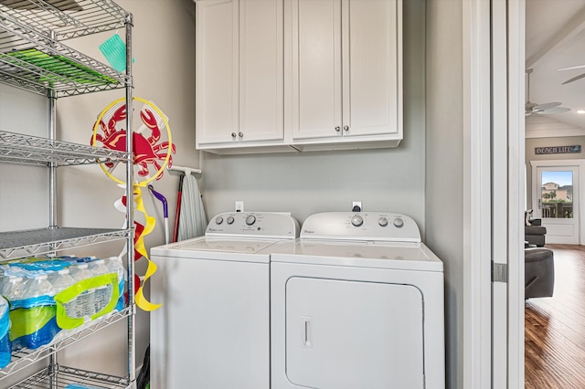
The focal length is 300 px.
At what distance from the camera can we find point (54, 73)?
3.67 ft

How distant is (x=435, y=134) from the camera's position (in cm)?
164

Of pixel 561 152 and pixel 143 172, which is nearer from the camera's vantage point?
pixel 143 172

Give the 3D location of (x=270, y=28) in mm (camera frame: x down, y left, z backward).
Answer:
(-1075, 145, -1917)

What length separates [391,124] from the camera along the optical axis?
1734 millimetres

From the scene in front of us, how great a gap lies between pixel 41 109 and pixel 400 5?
6.25 feet

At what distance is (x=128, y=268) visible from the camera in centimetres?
120

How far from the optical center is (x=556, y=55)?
3.12 meters

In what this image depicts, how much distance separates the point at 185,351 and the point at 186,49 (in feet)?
6.88

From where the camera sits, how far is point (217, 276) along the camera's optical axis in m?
1.49

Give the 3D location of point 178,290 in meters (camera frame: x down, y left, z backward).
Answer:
(0.51, 0.60, -1.56)

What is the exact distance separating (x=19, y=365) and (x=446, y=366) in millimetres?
1892

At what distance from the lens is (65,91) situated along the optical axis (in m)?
1.30

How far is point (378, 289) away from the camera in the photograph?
4.18 feet

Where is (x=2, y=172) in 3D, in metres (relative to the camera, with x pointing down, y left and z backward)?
(-0.09, 1.14, -1.16)

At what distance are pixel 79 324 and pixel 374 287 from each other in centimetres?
110

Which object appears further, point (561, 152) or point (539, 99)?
point (561, 152)

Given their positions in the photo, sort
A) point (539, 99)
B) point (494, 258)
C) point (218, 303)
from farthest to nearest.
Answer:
1. point (539, 99)
2. point (218, 303)
3. point (494, 258)

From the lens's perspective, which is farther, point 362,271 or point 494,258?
point 362,271

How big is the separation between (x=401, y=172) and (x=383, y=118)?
0.48m

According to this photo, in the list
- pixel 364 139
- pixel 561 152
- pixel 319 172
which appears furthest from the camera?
pixel 561 152

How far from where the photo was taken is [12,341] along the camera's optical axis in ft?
2.77

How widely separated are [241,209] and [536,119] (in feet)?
23.6
